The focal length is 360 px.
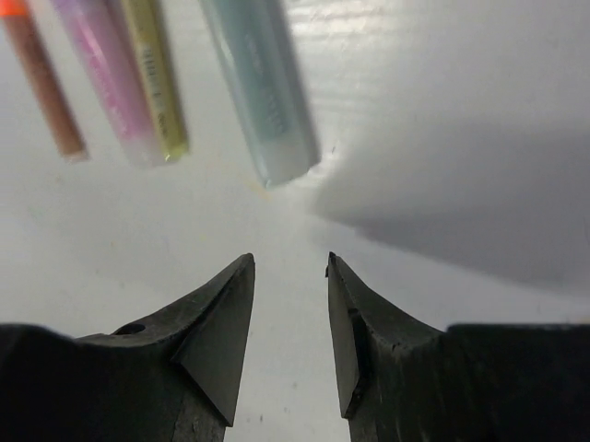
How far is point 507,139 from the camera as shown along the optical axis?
11.7cm

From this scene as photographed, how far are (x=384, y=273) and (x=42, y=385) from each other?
5.51 inches

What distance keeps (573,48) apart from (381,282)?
0.352 feet

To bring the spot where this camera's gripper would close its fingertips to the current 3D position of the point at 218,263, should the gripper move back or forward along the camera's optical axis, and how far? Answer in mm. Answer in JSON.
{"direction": "forward", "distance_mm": 59}

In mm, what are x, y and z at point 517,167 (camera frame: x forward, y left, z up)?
(119, -71, 17)

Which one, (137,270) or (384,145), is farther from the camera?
(137,270)

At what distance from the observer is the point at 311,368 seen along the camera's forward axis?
214 millimetres

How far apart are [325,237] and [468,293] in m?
0.064

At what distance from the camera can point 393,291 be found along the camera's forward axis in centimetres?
16.3

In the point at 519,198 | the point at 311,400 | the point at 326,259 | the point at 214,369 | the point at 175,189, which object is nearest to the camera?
the point at 214,369

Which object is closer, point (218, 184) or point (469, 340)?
point (469, 340)

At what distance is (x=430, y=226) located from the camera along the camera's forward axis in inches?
5.57

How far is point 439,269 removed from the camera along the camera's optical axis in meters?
0.148

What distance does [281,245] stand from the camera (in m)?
0.180

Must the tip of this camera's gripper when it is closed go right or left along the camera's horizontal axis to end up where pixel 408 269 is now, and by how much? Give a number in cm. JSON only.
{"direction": "right", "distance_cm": 5.1}

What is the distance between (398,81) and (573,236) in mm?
79

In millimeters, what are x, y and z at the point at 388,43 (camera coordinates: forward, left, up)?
(119, -29, 58)

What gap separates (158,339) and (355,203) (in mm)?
102

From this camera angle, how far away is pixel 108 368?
0.047 m

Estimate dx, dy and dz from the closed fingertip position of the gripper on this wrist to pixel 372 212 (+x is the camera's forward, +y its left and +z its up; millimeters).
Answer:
(1, -35, 21)

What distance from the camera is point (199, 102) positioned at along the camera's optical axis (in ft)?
0.533

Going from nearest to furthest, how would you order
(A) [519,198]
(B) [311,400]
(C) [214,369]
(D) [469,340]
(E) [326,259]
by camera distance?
(D) [469,340], (C) [214,369], (A) [519,198], (E) [326,259], (B) [311,400]

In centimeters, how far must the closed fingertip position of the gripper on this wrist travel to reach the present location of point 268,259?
4.1

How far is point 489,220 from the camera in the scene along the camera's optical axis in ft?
0.428

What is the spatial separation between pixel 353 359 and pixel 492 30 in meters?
0.101

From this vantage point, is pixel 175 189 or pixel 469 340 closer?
pixel 469 340

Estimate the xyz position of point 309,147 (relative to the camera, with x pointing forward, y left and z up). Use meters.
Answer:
(0.149, -0.003, 0.029)
